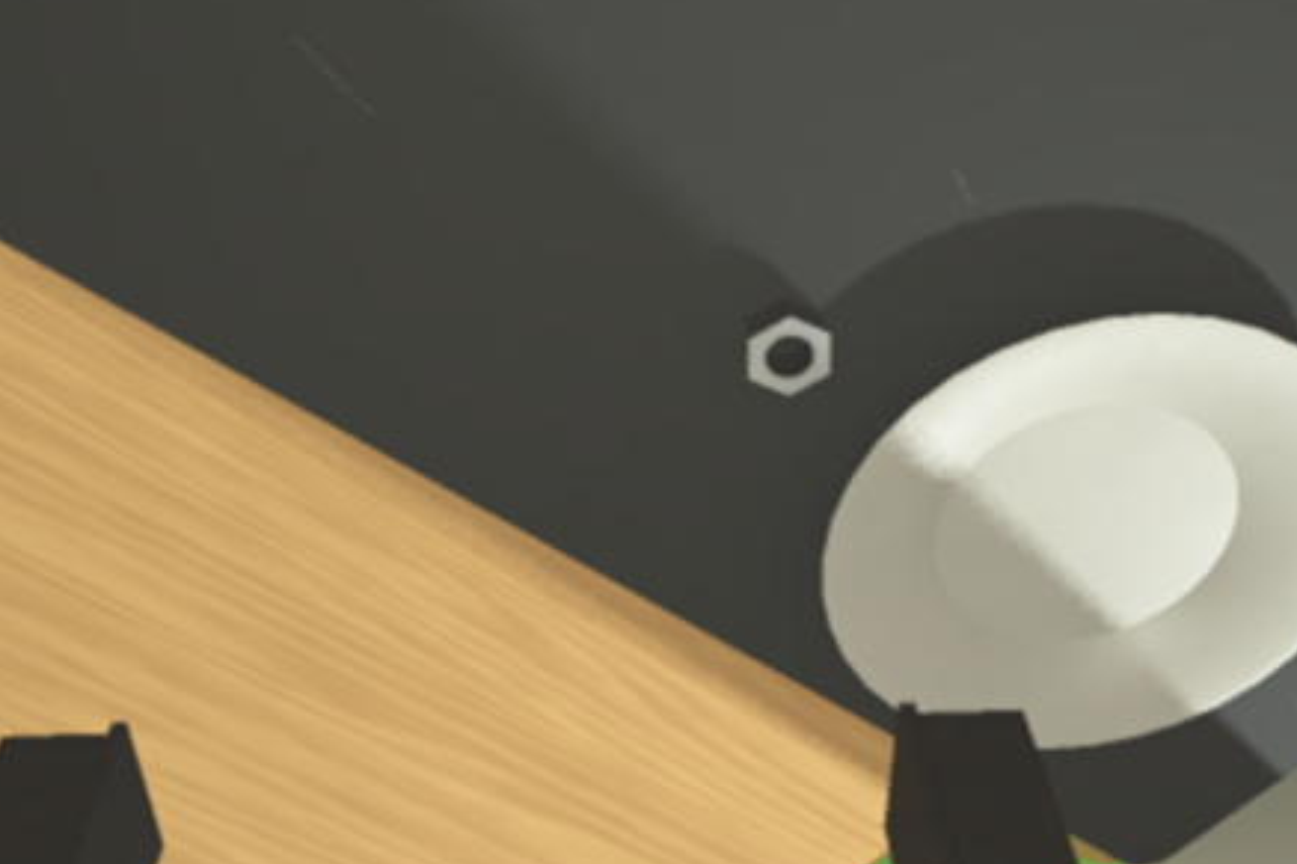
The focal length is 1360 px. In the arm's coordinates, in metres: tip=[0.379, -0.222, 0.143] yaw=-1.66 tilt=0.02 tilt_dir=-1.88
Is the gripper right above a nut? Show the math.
Nut: pixel (793, 366)
Going straight down, the gripper lands at: (544, 48)
Gap right in the image ~ 0.057 m
Gap up in the image ~ -0.080 m
Image right, in the arm's axes = (cos(yaw), sin(yaw)) = (cos(-1.66), sin(-1.66)) = (-0.089, -0.996)
Image up, in the arm's axes = (-sin(yaw), cos(yaw)) = (0.996, -0.089)
Move = gap right * image right + gap up * image up = 0.057 * (-0.089, -0.996) + (-0.080) * (0.996, -0.089) = (-0.085, -0.050) m
Goal = tip + move = (0.379, -0.222) + (-0.085, -0.050) = (0.294, -0.272) m
Length of the move = sqrt((-0.085)**2 + (-0.050)**2) = 0.099 m
Lined up (within 0.02 m)? 0.099 >= 0.02, so no
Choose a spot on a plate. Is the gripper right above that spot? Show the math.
Plate: pixel (1105, 527)
Going straight down, the gripper lands at: (544, 48)
Gap right in the image ~ 0.145 m
Gap up in the image ~ -0.136 m
Image right, in the arm's axes = (cos(yaw), sin(yaw)) = (cos(-1.66), sin(-1.66)) = (-0.089, -0.996)
Image up, in the arm's axes = (-sin(yaw), cos(yaw)) = (0.996, -0.089)
Move = gap right * image right + gap up * image up = 0.145 * (-0.089, -0.996) + (-0.136) * (0.996, -0.089) = (-0.148, -0.132) m
Goal = tip + move = (0.379, -0.222) + (-0.148, -0.132) = (0.231, -0.354) m
Length of the move = sqrt((-0.148)**2 + (-0.132)**2) = 0.198 m
Lined up (within 0.02 m)? 0.198 >= 0.02, so no
